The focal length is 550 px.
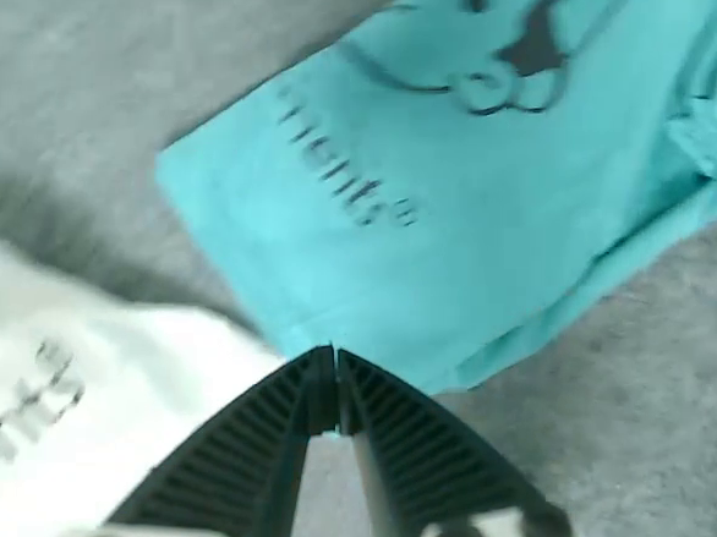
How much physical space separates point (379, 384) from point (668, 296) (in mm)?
175

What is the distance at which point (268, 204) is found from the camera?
0.231m

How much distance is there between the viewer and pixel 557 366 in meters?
0.244

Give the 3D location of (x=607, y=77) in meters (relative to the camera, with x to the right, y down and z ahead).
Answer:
(0.095, -0.073, 0.210)

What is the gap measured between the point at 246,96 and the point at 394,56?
0.207 ft

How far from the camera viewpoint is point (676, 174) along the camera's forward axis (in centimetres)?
21.4

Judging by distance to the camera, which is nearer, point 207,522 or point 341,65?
point 207,522

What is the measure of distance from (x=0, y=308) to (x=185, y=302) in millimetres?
69

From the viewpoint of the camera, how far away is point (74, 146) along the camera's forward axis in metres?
0.239

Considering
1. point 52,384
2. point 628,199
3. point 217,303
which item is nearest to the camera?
point 52,384

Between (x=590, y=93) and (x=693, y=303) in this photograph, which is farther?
(x=693, y=303)

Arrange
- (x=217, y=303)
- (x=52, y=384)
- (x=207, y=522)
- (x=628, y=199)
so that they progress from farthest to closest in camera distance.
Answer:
(x=217, y=303)
(x=628, y=199)
(x=52, y=384)
(x=207, y=522)

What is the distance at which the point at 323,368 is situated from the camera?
12.3cm

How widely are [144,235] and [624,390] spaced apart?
8.75 inches

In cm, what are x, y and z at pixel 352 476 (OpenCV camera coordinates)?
(-0.3, 9.7, 25.9)

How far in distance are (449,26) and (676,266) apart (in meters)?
0.137

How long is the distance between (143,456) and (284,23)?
0.177m

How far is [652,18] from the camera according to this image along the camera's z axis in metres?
0.205

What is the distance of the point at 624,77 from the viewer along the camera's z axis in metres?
0.209

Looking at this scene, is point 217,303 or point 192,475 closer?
point 192,475

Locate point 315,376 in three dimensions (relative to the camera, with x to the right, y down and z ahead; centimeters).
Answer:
(-0.9, 2.3, 11.9)

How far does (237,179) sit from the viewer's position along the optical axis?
232mm

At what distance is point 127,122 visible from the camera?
23.5cm
